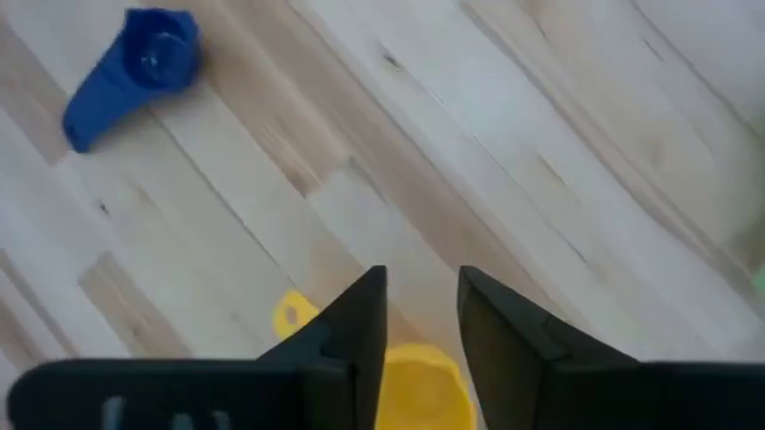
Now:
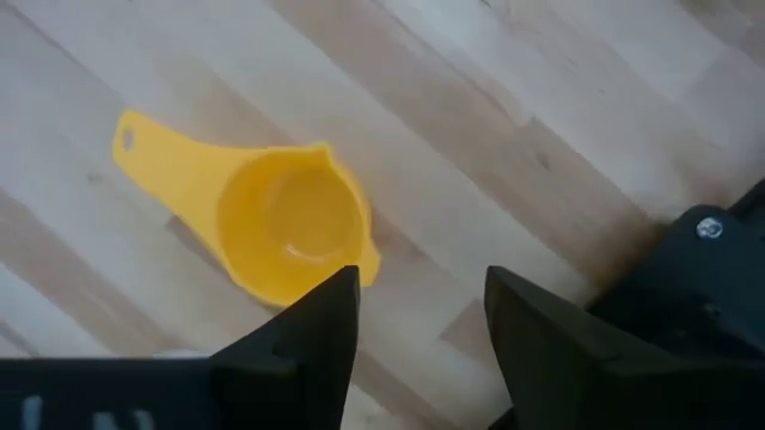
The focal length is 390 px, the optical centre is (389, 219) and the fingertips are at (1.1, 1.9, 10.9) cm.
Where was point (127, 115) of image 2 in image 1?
[290, 295]
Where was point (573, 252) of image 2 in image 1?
out of view
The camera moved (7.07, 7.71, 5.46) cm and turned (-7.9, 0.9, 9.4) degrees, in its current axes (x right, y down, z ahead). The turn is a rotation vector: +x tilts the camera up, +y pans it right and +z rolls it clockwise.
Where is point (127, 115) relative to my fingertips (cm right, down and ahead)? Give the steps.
Match in image 1: (290, 295)
Lens distortion: small
Without the rotation = (290, 295) rotated by (7.9, -0.9, -9.4) degrees = (295, 256)
Disparity in x = 295 - 127 = 168 px
Pixels from centre = 295 - 389 = -94 px
Depth = (focal length · move right - pixels from centre · move ahead) / disparity = (390 · 7.07 - (-94) · 5.46) / 168 = (2757.3 - (-513.24)) / 168 = 3270.54 / 168 = 19.5 cm
Right of the camera ≈ -13.3 cm
Down from the camera ≈ -5.3 cm
Offset = (right, down, depth) - fingertips = (-13.3, -5.3, 19.5) - (1.1, 1.9, 10.9) = (-14.4, -7.2, 8.6) cm
Would the fingertips close on that exact spot? no
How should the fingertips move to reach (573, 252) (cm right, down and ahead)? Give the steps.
Match in image 1: out of view, so can't triangulate
Depth ≈ 19.7 cm
Right of the camera = (x - centre x) · depth / focal length = (573 - 389) · 19.7 / 390 = 9.3 cm
Down from the camera = (y - centre y) · depth / focal length = (252 - 219) · 19.7 / 390 = 1.7 cm
Offset = (right, down, depth) - fingertips = (9.3, 1.7, 19.7) - (1.1, 1.9, 10.9) = (8.2, -0.2, 8.8) cm
Would the fingertips close on that exact spot? no
